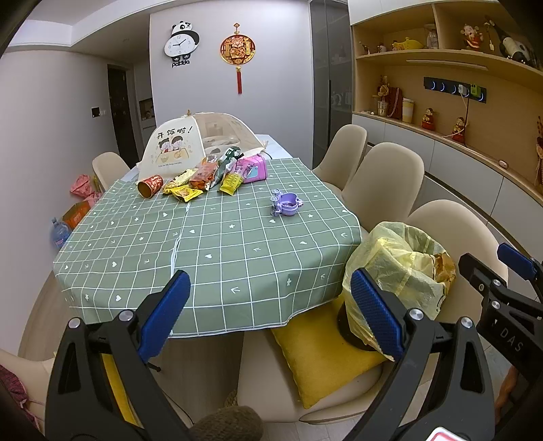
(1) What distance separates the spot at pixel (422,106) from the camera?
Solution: Somewhere near 95.4 cm.
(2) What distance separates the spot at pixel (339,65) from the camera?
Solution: Somewhere near 138.2 cm.
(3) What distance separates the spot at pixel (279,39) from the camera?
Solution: Somewhere near 165.3 cm.
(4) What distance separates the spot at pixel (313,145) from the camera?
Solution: Somewhere near 235.0 cm.
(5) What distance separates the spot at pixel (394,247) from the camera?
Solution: Somewhere near 32.8 cm.
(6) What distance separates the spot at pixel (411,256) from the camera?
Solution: Somewhere near 30.5 cm.
